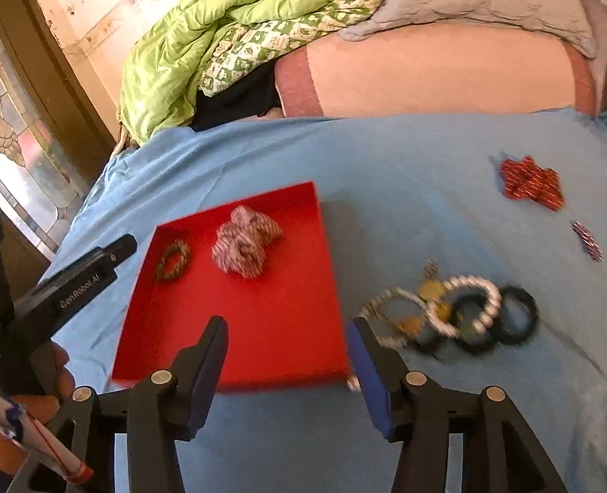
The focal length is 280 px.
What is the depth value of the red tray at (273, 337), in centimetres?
25.7 centimetres

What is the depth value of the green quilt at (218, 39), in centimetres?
55.1 centimetres

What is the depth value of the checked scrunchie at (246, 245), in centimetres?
30.4 centimetres

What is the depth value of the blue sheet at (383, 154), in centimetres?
41.3 centimetres

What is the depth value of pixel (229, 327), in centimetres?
27.5 centimetres

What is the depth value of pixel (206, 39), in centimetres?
54.3 centimetres

